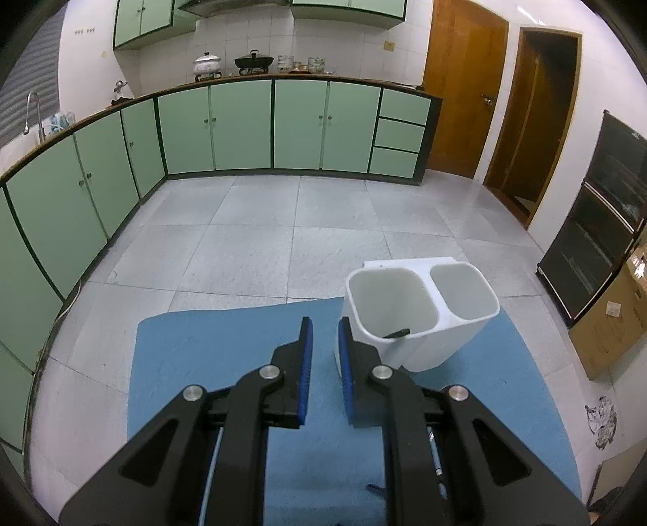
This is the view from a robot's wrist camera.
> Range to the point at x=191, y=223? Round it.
130 centimetres.
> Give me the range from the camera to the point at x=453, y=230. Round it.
148 centimetres.
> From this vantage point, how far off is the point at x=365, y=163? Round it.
177 centimetres.
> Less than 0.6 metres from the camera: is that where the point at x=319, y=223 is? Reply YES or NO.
NO.
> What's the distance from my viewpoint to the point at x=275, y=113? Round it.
147 centimetres.
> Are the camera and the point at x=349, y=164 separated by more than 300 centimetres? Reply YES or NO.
NO.
